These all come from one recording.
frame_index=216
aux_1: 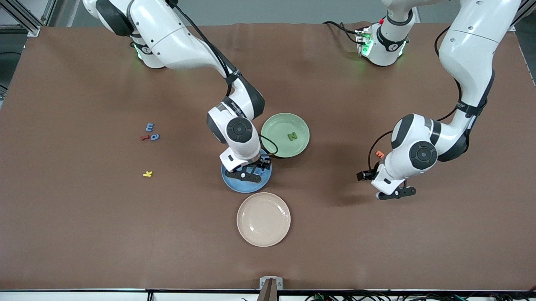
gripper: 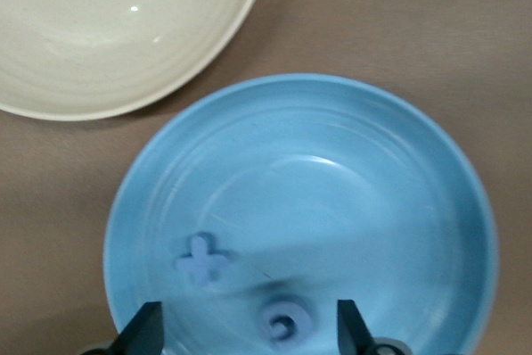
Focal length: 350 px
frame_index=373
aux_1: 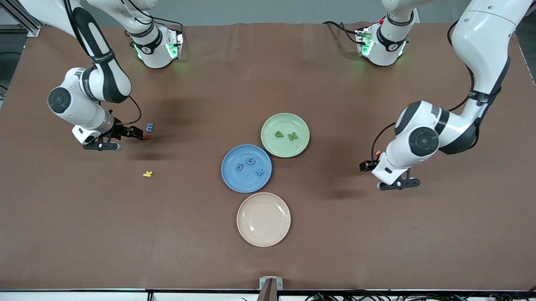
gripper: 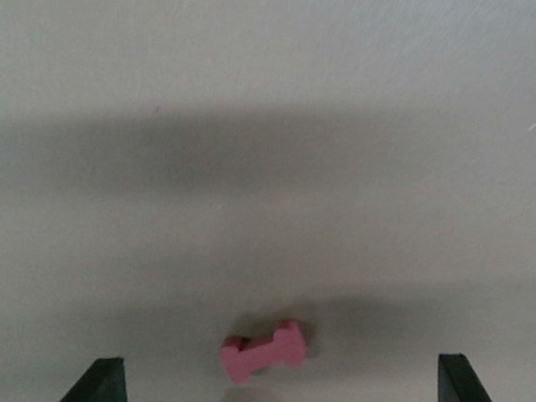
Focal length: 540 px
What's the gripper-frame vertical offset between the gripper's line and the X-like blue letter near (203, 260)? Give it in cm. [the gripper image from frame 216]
Up 1.3 centimetres.
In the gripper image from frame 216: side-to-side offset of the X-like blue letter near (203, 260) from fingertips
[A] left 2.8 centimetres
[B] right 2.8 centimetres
A
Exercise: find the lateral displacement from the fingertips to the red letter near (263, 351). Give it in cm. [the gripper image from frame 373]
Left 1.0 centimetres.
